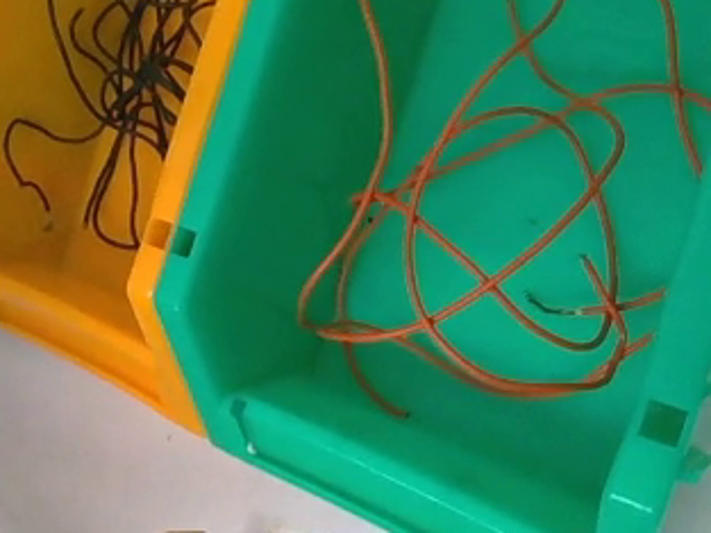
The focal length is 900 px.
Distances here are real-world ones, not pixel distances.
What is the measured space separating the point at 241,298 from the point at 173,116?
10.4cm

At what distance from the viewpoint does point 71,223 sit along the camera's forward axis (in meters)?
0.330

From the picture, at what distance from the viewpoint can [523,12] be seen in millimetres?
265

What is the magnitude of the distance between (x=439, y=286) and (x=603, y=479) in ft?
0.222

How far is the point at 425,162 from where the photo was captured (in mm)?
237

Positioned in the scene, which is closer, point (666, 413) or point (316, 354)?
point (666, 413)

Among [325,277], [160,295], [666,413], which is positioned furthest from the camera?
[325,277]

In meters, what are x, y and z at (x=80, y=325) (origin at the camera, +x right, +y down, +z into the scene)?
(-0.086, 0.019, 0.272)

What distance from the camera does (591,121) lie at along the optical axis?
0.253m

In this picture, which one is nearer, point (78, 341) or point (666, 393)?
point (666, 393)

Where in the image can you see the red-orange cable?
[498,189]

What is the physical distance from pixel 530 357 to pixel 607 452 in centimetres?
3.1

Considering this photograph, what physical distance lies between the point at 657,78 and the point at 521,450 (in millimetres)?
105

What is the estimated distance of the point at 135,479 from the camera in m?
0.314

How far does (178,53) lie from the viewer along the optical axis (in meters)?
0.317

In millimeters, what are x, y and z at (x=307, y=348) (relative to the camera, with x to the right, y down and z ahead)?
(-15, 25, 273)

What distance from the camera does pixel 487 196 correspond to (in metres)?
0.264

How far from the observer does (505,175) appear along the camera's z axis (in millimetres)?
262
